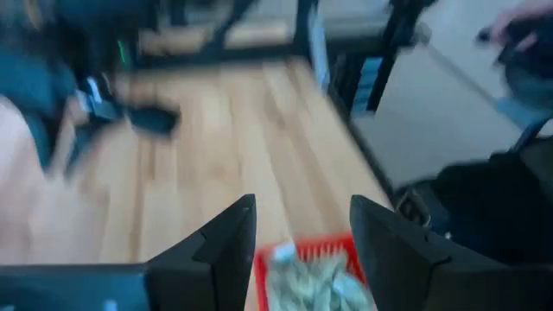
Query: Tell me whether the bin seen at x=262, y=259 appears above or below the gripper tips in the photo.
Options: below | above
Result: below
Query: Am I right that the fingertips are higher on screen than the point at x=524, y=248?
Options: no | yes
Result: yes
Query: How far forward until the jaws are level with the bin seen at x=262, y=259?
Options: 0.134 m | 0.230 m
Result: 0.134 m
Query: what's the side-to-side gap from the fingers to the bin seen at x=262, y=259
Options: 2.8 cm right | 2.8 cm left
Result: 2.8 cm left
